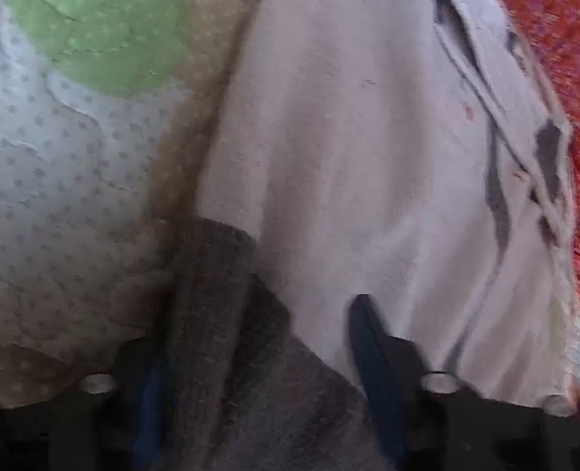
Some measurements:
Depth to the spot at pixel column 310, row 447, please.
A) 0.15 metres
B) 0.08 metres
A)

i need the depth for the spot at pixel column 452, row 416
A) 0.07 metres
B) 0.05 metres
A)

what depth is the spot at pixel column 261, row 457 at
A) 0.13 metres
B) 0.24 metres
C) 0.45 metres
A)

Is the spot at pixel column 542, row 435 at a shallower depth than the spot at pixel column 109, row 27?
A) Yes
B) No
A)

